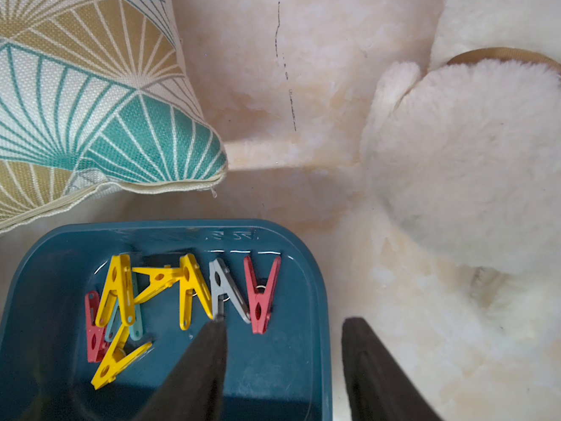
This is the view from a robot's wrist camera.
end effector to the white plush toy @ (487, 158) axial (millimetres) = 67
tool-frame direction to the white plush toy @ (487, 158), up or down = up
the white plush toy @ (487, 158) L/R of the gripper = right
